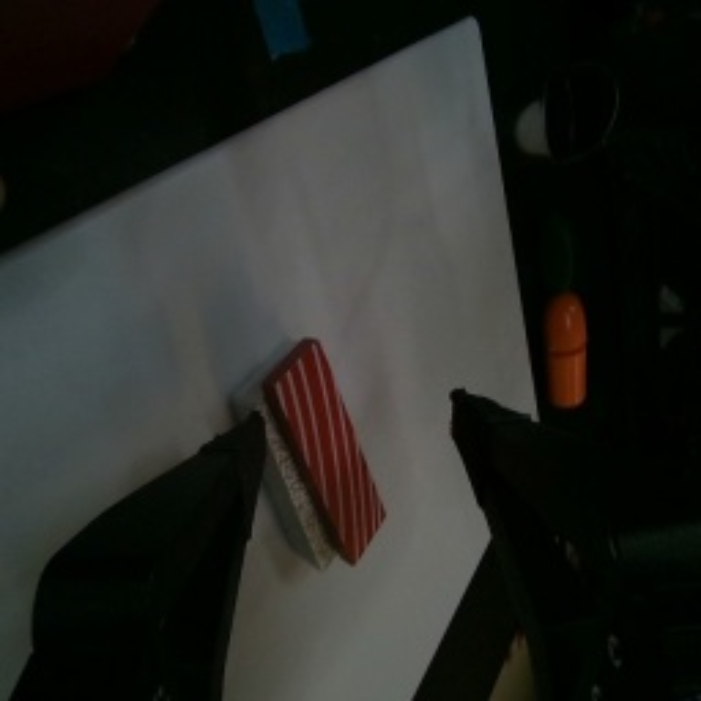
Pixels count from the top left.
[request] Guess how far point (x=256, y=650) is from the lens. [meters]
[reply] 0.198 meters, roughly.
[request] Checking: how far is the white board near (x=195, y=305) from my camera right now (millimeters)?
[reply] About 170 millimeters from the camera.
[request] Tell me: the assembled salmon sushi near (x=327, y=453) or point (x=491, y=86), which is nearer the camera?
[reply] The assembled salmon sushi near (x=327, y=453) is closest.
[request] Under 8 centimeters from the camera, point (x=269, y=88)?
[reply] No
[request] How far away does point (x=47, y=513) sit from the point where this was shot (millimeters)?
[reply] 139 millimeters from the camera.
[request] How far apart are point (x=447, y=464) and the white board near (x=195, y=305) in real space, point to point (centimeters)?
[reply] Somewhere around 20.1 centimeters.
